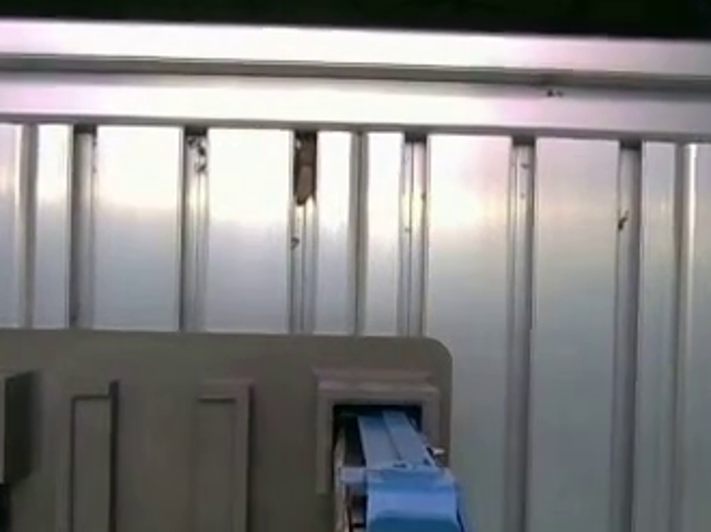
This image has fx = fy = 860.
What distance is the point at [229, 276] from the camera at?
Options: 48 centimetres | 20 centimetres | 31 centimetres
31 centimetres

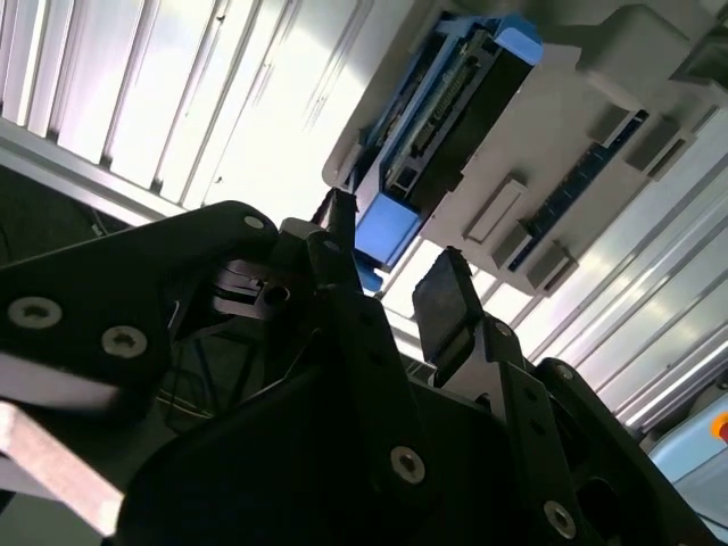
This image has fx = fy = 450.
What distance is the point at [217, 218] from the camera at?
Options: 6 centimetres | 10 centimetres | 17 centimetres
10 centimetres

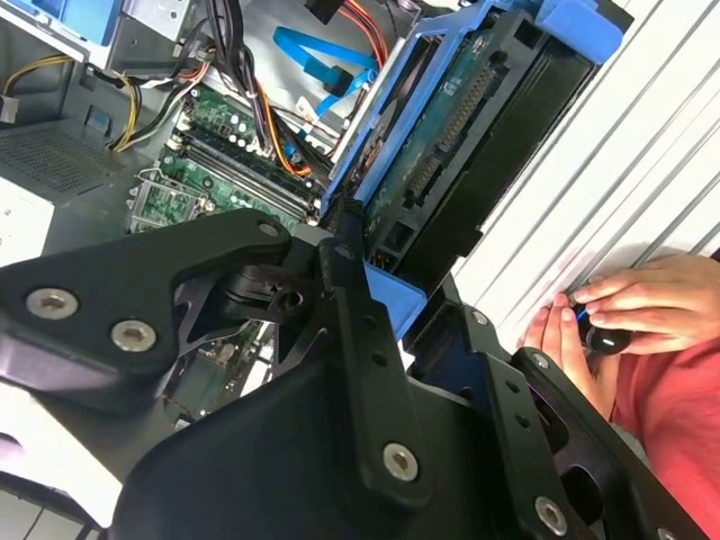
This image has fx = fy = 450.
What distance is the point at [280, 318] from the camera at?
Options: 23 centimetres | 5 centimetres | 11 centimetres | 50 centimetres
11 centimetres

